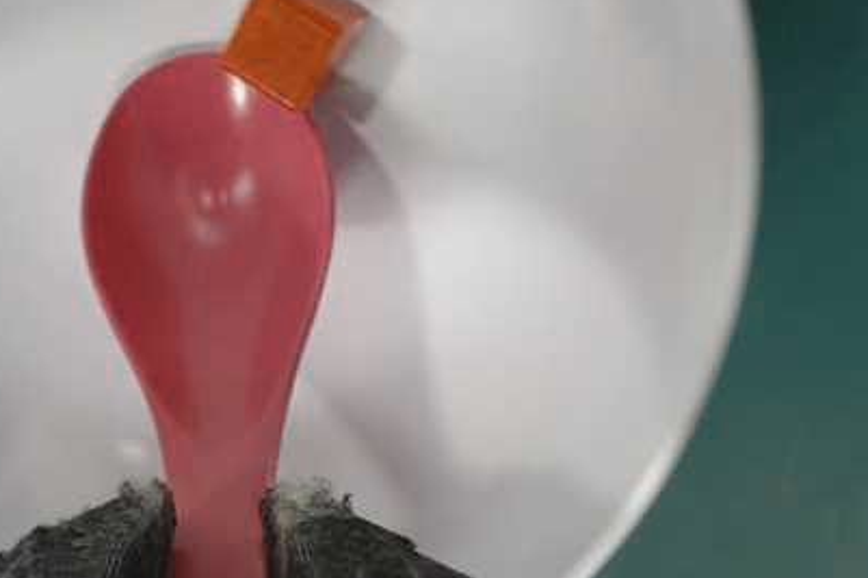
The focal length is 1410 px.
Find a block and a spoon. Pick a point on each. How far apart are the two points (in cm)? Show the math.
Block: pixel (295, 29), depth ≈ 18.6 cm
Spoon: pixel (213, 297), depth ≈ 17.8 cm
Offset across the image ≈ 3.8 cm
Depth offset = 18.6 - 17.8 = 0.8 cm
Total distance = √(offset across the image² + depth offset²) = √(3.8² + 0.8²) = 3.9 cm
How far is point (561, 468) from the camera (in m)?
0.184
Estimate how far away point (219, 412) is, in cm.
17.1
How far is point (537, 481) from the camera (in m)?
0.187
